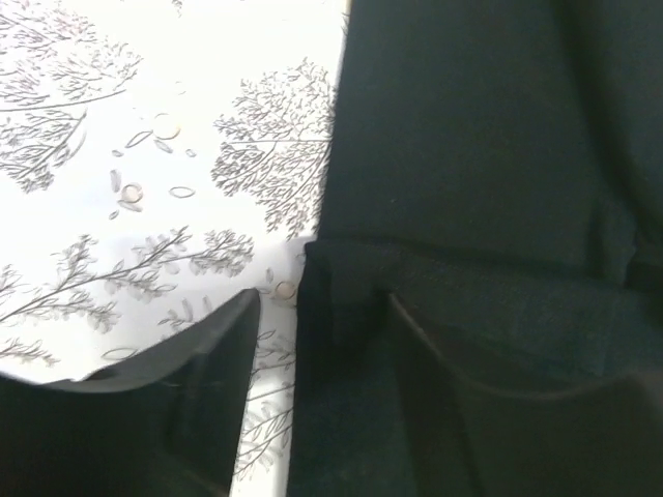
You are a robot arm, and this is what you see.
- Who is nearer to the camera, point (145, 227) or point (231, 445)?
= point (231, 445)
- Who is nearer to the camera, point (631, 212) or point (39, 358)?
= point (39, 358)
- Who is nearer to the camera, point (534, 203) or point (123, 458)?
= point (123, 458)
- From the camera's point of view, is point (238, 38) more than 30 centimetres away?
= no
